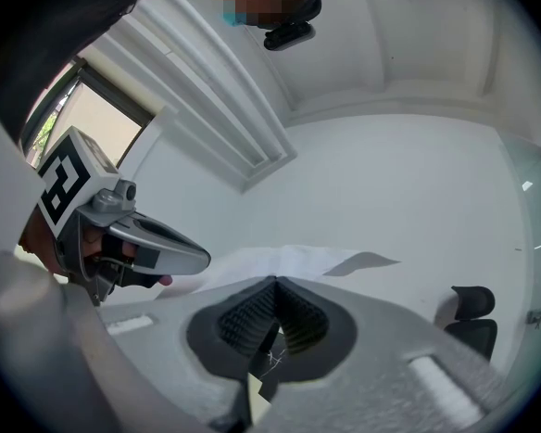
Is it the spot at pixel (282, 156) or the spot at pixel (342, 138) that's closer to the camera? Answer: The spot at pixel (342, 138)
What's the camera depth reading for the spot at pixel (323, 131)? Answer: Around 126.4 cm
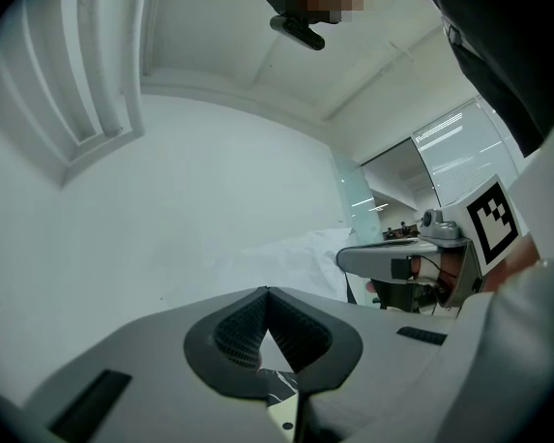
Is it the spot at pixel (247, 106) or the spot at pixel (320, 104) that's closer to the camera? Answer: The spot at pixel (247, 106)
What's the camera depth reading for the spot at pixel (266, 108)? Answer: Around 141.0 cm
